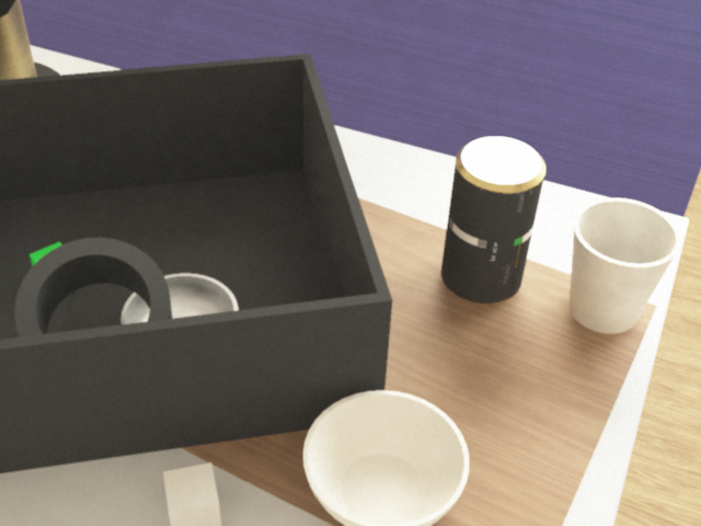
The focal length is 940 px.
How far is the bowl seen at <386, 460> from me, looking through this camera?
641 millimetres.

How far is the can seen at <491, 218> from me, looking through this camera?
693 millimetres.

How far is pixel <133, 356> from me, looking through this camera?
577 millimetres.

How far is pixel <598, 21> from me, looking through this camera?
1061 millimetres.

